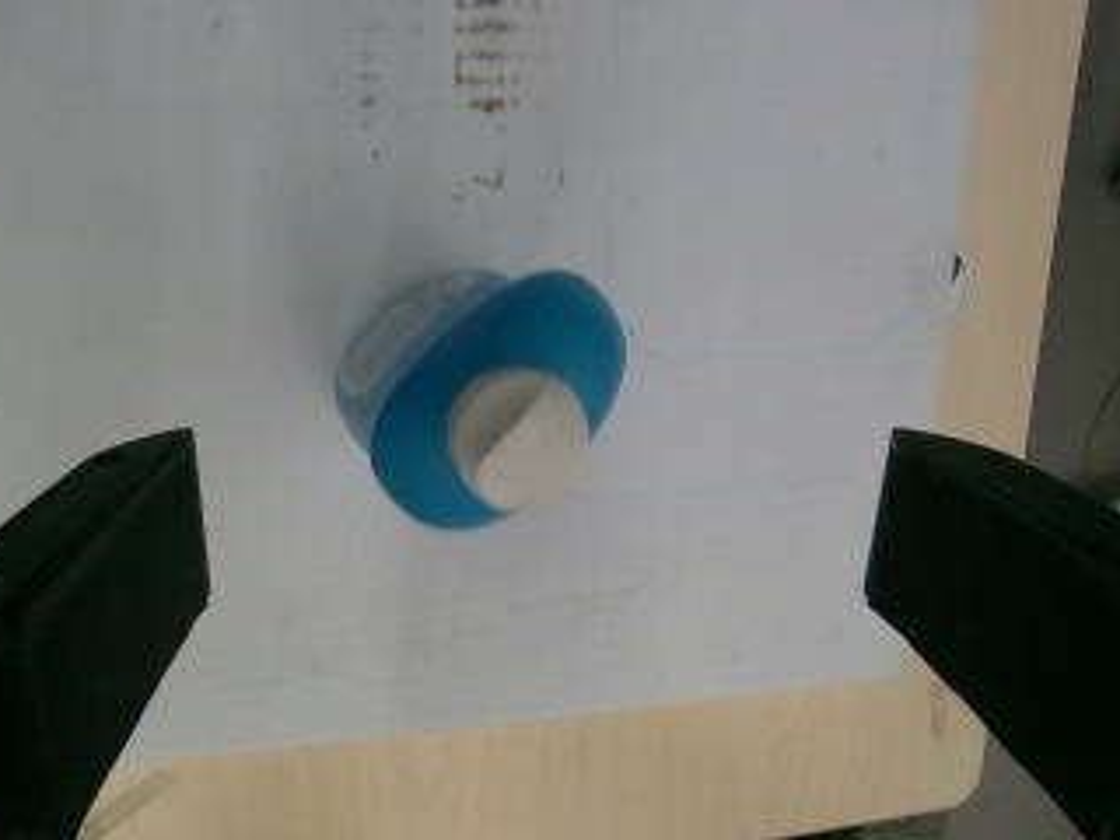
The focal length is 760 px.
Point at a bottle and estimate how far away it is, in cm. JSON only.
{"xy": [484, 362], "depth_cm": 19.2}
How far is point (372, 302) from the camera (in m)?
0.355
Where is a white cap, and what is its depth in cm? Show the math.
Pixel: (519, 428)
Edges: (518, 369), (518, 509)
Apparent size = 509 - 369 = 140 px
Physical size ~ 3.3 cm
Depth = focal length * physical size / apparent size = 760 * 3.3 / 140 = 17.9 cm
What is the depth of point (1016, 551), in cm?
7.6
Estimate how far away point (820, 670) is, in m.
0.448
